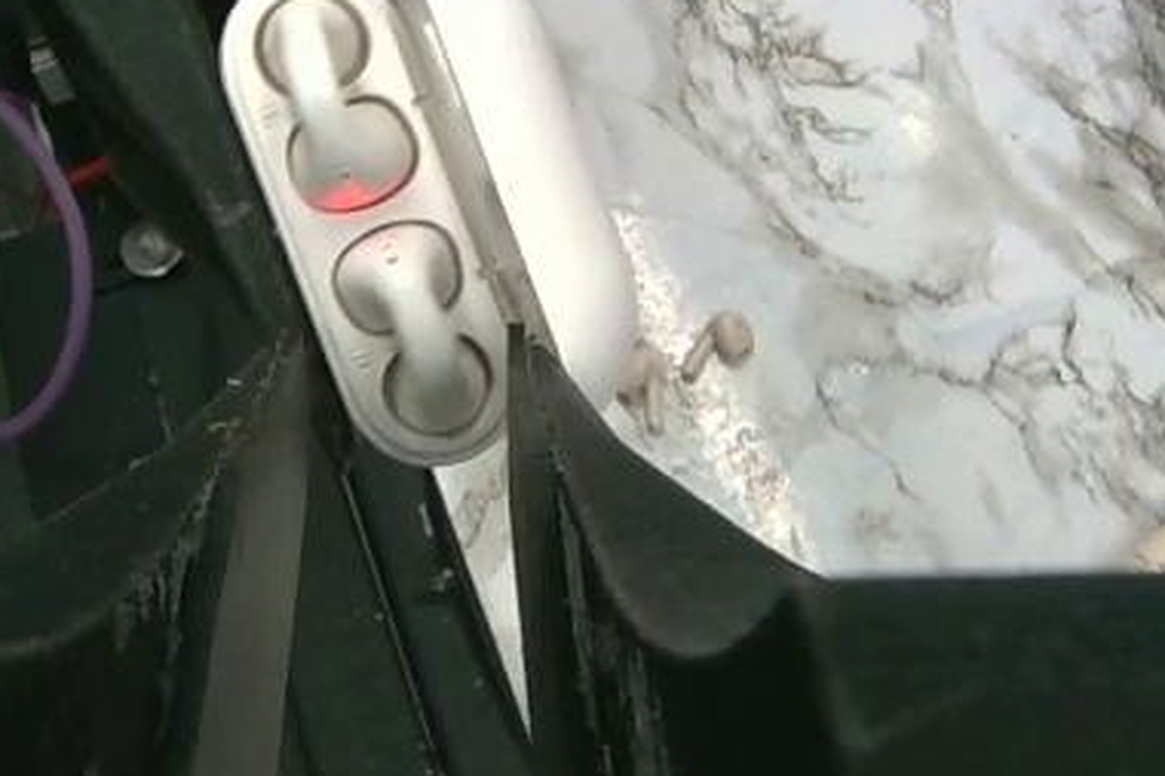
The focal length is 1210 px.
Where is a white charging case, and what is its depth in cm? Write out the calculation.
Location: (403, 99)
Edge pixels: (283, 245), (578, 133)
Span in pixels = sqrt((578 - 283)^2 + (245 - 133)^2) = 316 px
Actual span: about 3.9 cm
Depth = focal length * actual span / span in pixels = 1210 * 3.9 / 316 = 14.9 cm
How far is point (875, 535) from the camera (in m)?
0.43
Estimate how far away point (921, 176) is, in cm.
48.8
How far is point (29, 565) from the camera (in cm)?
8.1
